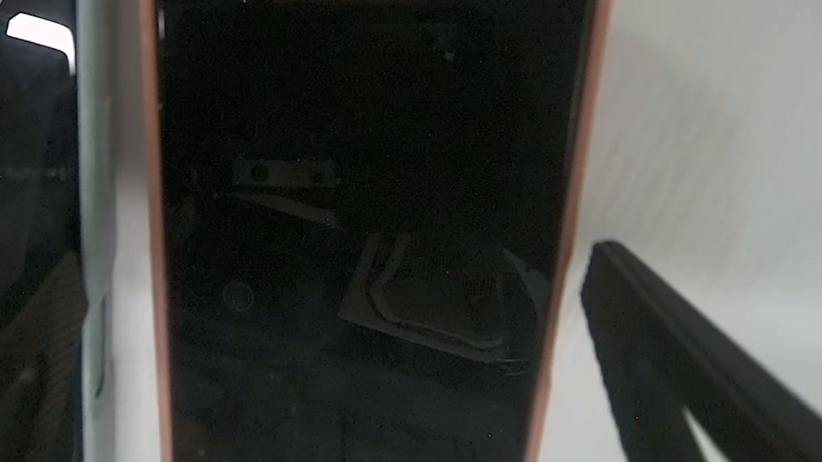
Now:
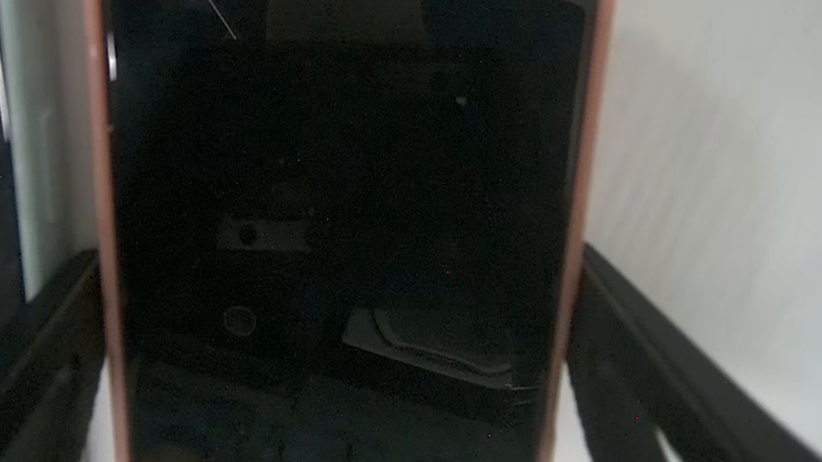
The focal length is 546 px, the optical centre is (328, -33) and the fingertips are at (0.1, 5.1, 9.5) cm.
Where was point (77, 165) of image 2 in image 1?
[120, 141]
